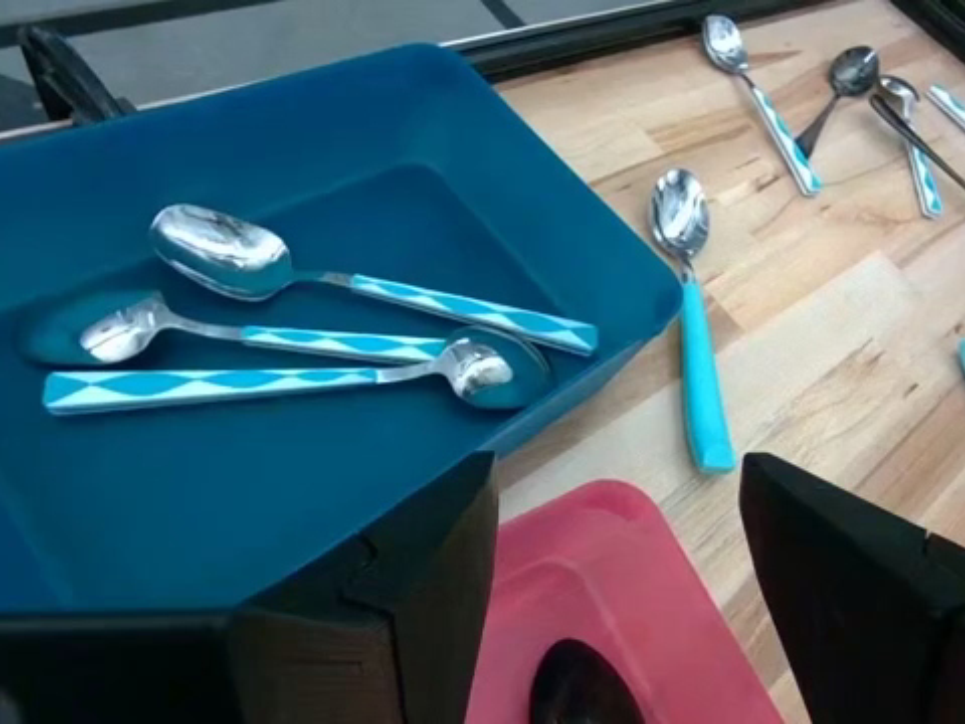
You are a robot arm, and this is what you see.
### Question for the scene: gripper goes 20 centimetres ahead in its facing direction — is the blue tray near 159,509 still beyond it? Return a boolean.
False

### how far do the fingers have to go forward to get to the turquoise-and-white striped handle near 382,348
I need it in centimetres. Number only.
17.8

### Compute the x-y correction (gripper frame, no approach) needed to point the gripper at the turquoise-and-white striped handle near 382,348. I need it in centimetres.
left by 9.0, then down by 3.5

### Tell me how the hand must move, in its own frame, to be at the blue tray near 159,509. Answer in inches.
left by 6.4, then down by 3.1, then forward by 4.5

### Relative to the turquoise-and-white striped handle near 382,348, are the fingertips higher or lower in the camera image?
Lower

